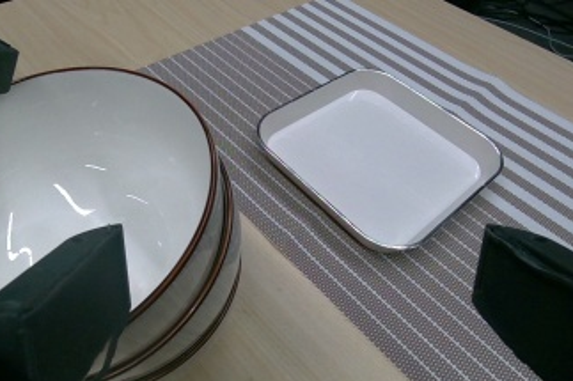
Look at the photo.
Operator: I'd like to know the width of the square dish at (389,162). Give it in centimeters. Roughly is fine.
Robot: 15
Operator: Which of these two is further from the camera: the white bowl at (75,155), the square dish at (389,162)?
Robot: square dish
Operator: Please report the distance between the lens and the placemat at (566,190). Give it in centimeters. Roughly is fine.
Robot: 30
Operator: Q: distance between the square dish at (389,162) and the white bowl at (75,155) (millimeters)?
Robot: 228
